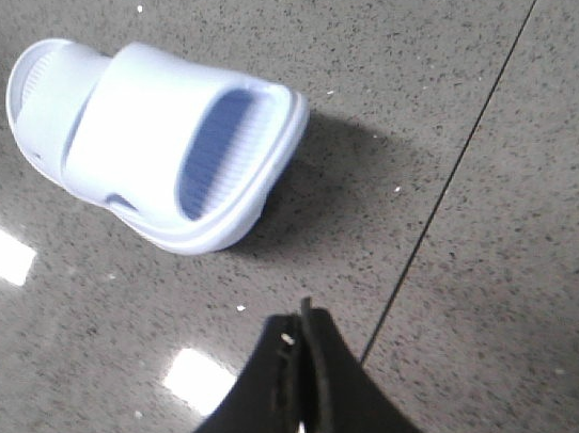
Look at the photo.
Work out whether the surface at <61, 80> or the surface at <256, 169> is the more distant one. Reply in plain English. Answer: Of the surface at <61, 80> and the surface at <256, 169>, the one farther from the camera is the surface at <61, 80>.
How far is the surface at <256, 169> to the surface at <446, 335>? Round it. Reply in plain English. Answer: The straight-line distance between the surface at <256, 169> and the surface at <446, 335> is 5 inches.
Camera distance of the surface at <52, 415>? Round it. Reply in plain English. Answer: From the viewpoint of this photo, the surface at <52, 415> is 13 inches away.
